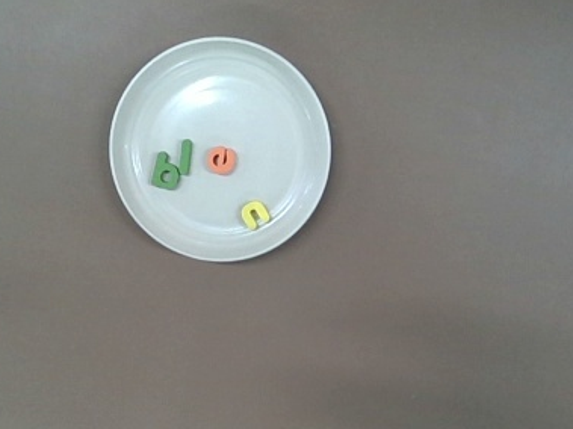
width across the beige plate at (213,88) - 7.9 in
